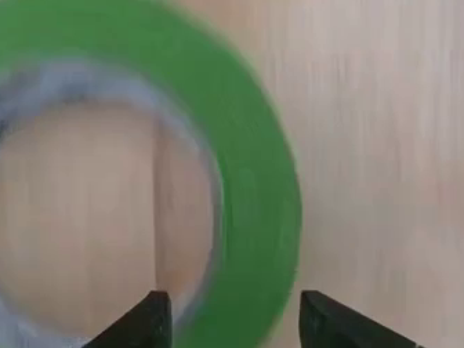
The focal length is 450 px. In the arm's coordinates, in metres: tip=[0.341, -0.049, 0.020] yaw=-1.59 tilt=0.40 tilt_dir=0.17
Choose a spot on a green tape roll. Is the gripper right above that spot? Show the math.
Green tape roll: at (54, 44)
Where the gripper would land: (239, 309)
Gap right in the picture: about -0.047 m
Gap up in the picture: about 0.068 m
Picture right, in the arm's axes = (cos(yaw), sin(yaw)) = (cos(-1.59), sin(-1.59)) = (-0.019, -1.000)
Picture up, in the arm's axes = (-sin(yaw), cos(yaw)) = (1.000, -0.019)
Move = gap right * picture right + gap up * picture up = -0.047 * (-0.019, -1.000) + 0.068 * (1.000, -0.019) = (0.069, 0.046) m
Target = tip + move = (0.341, -0.049) + (0.069, 0.046) = (0.410, -0.003) m
Distance to move = sqrt(0.069^2 + 0.046^2) = 0.083 m
Lined up (within 0.02 m)? 0.083 >= 0.02, so no
